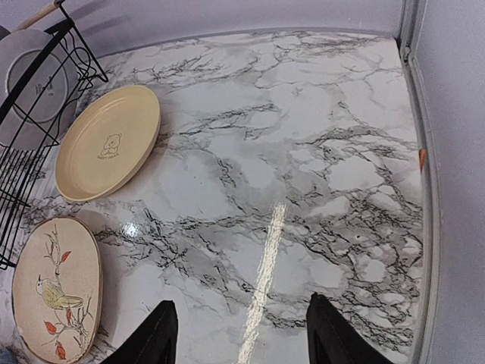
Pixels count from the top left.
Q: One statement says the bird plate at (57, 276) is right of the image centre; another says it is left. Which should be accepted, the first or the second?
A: the second
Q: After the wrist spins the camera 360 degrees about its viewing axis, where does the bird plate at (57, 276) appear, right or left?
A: left
